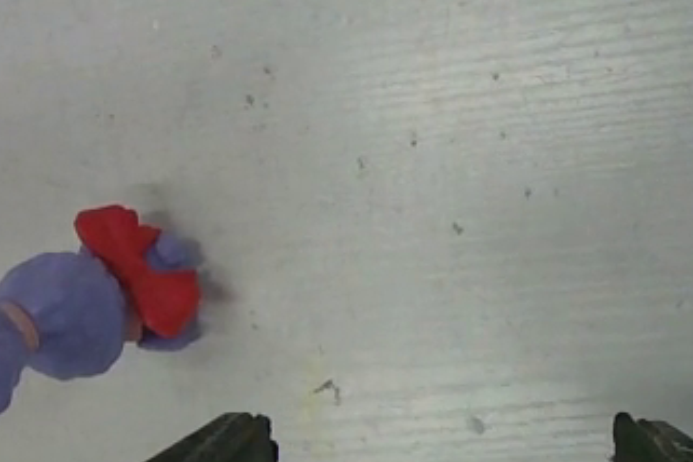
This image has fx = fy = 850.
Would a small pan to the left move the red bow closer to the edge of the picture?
no
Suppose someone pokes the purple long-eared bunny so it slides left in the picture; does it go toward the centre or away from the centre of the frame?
away from the centre
